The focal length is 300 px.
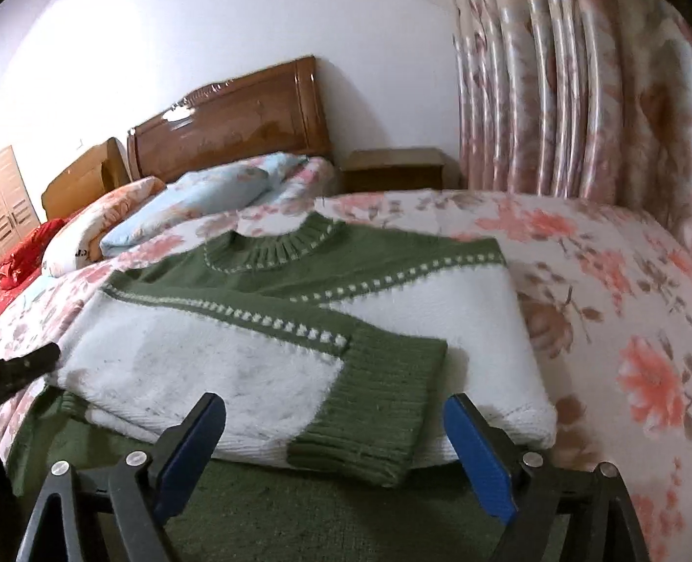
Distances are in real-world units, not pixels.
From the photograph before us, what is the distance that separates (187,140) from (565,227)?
204.5 centimetres

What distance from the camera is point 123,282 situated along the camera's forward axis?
0.289 m

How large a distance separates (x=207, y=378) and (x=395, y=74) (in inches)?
65.28

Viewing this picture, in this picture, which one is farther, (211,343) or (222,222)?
(222,222)

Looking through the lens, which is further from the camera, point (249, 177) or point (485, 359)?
point (249, 177)

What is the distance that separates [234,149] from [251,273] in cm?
167.0

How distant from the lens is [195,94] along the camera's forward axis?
57.69 inches

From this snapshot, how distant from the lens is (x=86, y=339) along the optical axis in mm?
205

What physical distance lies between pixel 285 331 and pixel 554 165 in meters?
0.556

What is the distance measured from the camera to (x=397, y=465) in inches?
3.96

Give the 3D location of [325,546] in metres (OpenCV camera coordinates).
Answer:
(-0.007, 0.105, 0.085)

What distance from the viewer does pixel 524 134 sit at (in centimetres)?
55.4

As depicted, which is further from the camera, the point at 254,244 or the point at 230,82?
the point at 230,82

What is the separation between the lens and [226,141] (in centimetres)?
159.2

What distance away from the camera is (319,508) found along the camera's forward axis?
99 mm

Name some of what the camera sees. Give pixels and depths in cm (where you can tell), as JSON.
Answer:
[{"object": "green cuff", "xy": [381, 411], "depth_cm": 12.4}, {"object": "bed", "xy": [631, 284]}, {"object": "wall", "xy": [190, 30]}, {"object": "sweater", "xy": [220, 362], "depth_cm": 16.2}, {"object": "curtain", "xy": [582, 83]}, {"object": "nightstand", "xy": [393, 169], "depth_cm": 131.1}]

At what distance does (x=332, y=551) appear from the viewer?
83 millimetres

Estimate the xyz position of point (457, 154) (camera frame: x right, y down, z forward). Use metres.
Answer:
(0.618, -0.716, 1.492)
